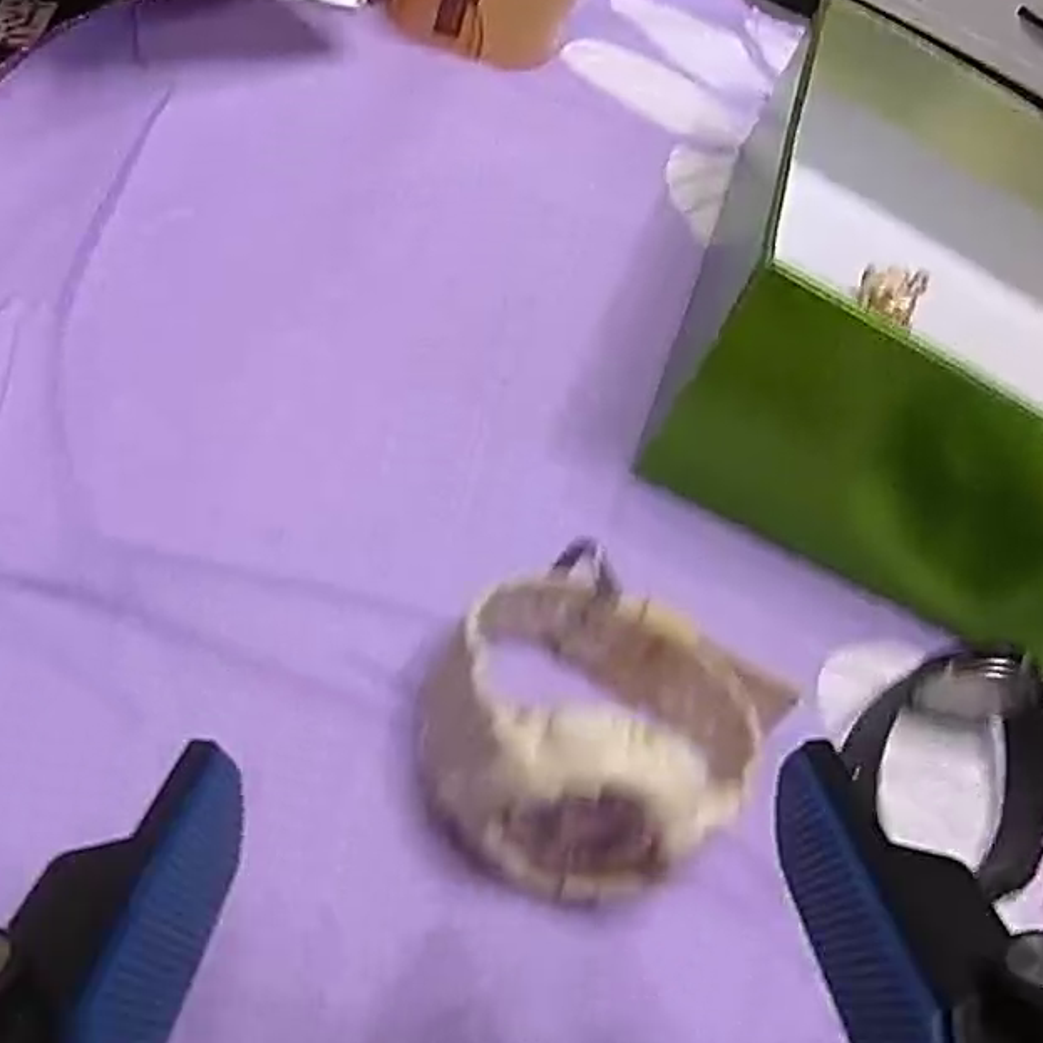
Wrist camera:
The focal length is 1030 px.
Taking the camera as the origin, where is the cream-strapped watch? Express it as x, y, z in inches along x right, y down, z forward.
(0.4, 2.0, 6.4)
